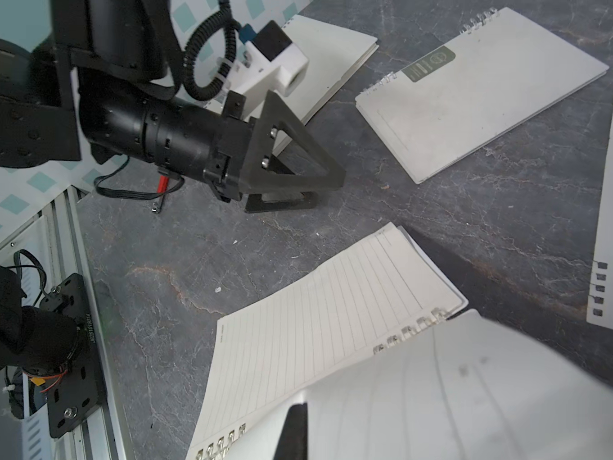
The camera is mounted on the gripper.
How long is the notebook seen at (435, 109), measured along its longest visible side? 9.1 inches.
Which of the notebook seen at (435, 109) and the lined page seen at (318, 325) is the camera farther from? The notebook.
What is the true 3D distance from the notebook seen at (435, 109) to the lined page seen at (318, 325)? 10.8 inches.
